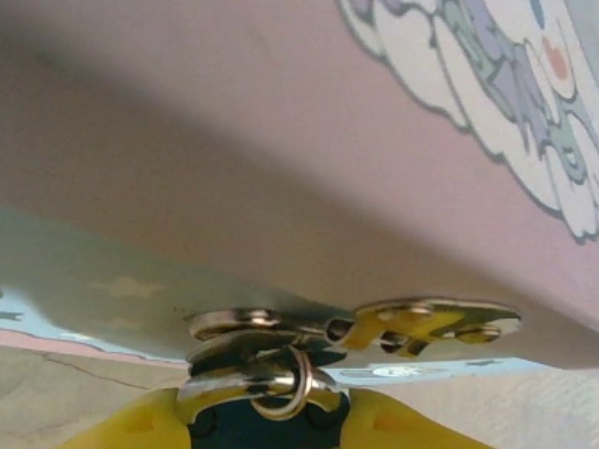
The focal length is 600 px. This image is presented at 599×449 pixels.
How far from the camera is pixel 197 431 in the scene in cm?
8.6

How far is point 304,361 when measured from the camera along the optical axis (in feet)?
0.25

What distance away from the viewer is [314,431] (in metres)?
0.09

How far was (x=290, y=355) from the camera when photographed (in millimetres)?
77

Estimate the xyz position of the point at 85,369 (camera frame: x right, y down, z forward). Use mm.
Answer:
(-51, 35, 140)

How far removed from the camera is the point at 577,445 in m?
0.41

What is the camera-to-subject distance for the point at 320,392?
0.273ft

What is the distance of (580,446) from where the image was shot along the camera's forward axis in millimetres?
413

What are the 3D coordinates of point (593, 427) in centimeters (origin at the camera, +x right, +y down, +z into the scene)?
(20.7, 14.3, 43.5)

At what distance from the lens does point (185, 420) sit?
0.269 feet

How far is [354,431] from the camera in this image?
0.262 ft

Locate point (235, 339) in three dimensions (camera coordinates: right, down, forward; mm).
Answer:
(-8, 14, 76)
